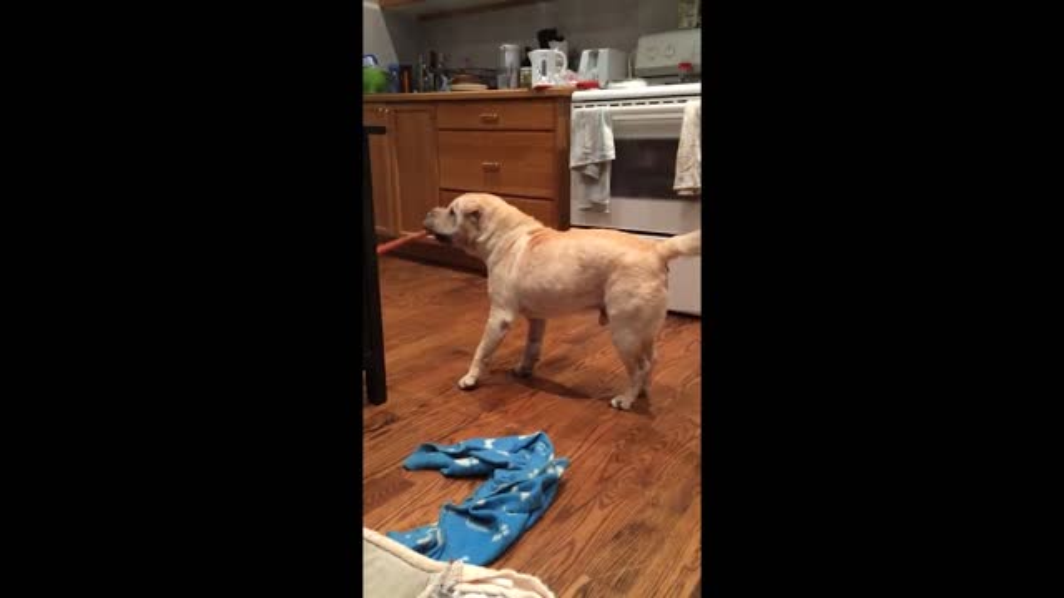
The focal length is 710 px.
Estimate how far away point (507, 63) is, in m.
3.805
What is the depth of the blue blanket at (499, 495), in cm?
133.3
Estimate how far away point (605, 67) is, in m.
3.422
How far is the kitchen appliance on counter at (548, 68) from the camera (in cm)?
336.1
